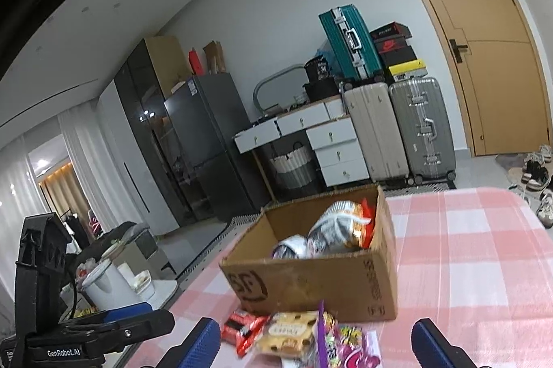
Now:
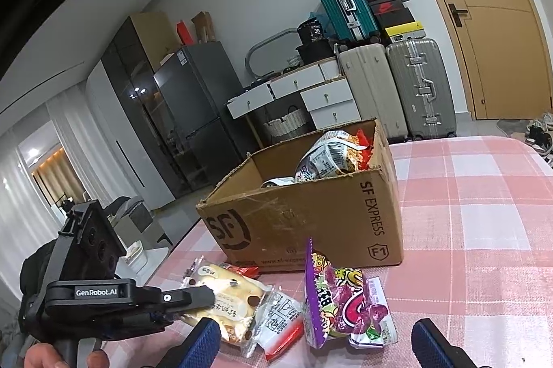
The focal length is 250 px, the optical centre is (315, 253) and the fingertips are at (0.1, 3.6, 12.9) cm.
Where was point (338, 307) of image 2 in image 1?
[341, 360]
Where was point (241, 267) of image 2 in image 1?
[257, 316]
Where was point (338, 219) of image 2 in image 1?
[343, 286]
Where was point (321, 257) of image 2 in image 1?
[330, 317]
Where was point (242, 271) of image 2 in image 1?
[259, 320]
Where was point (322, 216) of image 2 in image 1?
[330, 283]
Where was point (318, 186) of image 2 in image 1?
[328, 262]
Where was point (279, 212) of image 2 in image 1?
[294, 278]
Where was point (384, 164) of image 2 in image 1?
[383, 240]
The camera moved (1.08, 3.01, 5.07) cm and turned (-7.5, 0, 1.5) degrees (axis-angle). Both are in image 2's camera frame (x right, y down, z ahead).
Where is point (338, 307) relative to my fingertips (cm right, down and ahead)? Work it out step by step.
Match in image 1: (341, 360)
Lens distortion: too large to triangulate
Depth ≈ 16.4 cm
Right of the camera = (x - centre x) * depth / focal length = (338 - 315) * 16.4 / 250 = 1.5 cm
Down from the camera = (y - centre y) * depth / focal length = (307 - 253) * 16.4 / 250 = 3.5 cm
Offset = (right, down, depth) - fingertips = (1.5, 3.5, 16.4) - (0.1, 3.6, 12.9) = (1.4, -0.1, 3.5) cm
Between the fingers? no
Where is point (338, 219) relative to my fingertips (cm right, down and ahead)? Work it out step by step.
Match in image 1: (343, 286)
Lens distortion: small
Corrected for the turn = (343, 286) rotated by (7.5, 0, -1.5) degrees = (343, 252)
Disparity in y = 252 - 219 = 33 px
Pixels from centre = 252 - 253 = -1 px
Depth = (focal length * move down - pixels from centre * move ahead) / disparity = (250 * 3.01 - (-1) * 5.07) / 33 = (752.5 - (-5.07)) / 33 = 757.57 / 33 = 23.0 cm
Right of the camera = (x - centre x) * depth / focal length = (338 - 315) * 23.0 / 250 = 2.1 cm
Down from the camera = (y - centre y) * depth / focal length = (219 - 253) * 23.0 / 250 = -3.1 cm
Offset = (right, down, depth) - fingertips = (2.1, -3.1, 23.0) - (0.1, 3.6, 12.9) = (2.0, -6.7, 10.1) cm
Between the fingers? no
